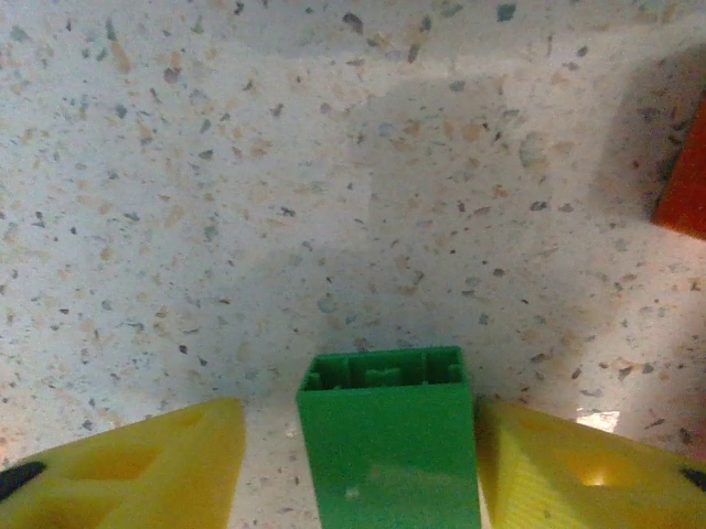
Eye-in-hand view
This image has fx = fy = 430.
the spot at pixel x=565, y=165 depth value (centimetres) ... 7.6
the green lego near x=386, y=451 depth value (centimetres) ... 7.7
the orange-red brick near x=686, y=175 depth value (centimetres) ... 6.9
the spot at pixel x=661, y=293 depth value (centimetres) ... 7.9
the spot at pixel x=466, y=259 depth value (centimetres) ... 8.3
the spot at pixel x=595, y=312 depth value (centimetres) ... 8.2
